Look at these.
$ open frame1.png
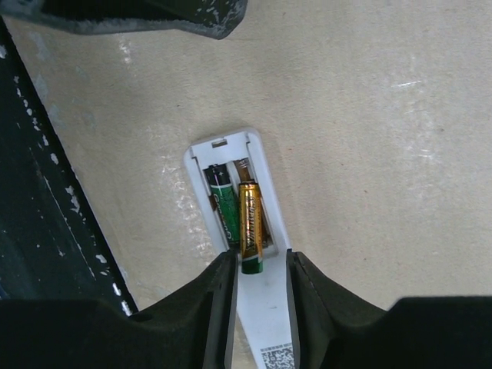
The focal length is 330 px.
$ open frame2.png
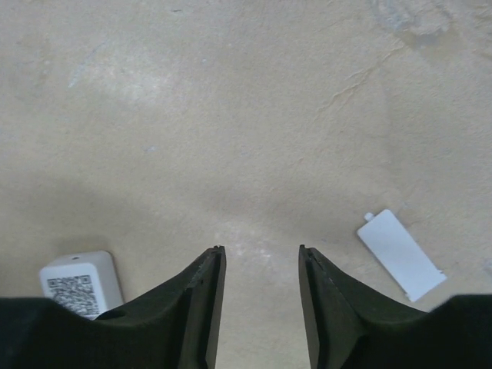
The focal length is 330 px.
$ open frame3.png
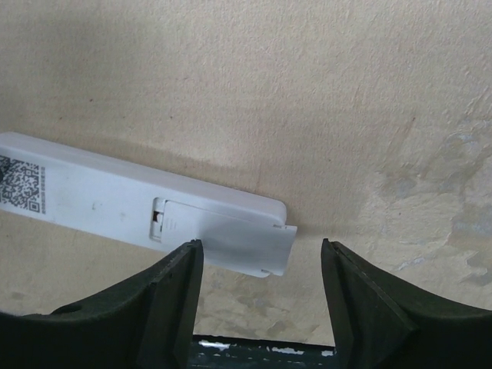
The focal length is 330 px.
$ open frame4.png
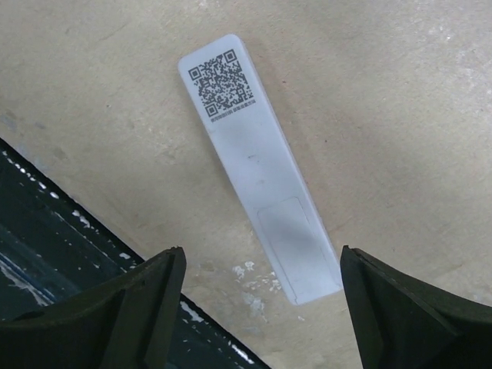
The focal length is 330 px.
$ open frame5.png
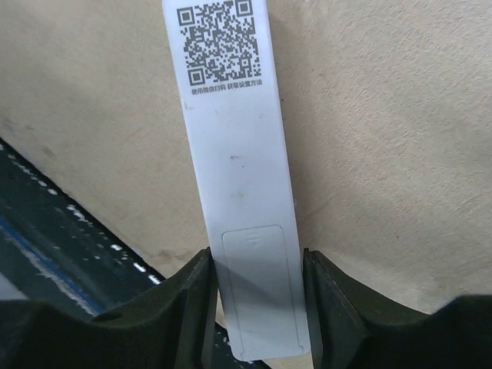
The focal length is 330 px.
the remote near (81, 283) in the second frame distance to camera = 0.196 m
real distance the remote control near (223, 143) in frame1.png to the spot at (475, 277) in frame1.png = 0.165 m
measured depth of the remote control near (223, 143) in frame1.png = 0.149 m
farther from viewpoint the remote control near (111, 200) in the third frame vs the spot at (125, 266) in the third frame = the spot at (125, 266) in the third frame
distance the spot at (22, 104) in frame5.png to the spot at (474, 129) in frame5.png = 0.246 m
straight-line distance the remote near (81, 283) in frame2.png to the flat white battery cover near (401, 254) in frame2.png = 0.190 m
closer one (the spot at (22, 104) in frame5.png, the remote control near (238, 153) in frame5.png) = the remote control near (238, 153) in frame5.png
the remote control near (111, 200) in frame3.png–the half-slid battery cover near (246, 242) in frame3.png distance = 0.066 m
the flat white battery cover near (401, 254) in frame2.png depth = 0.198 m
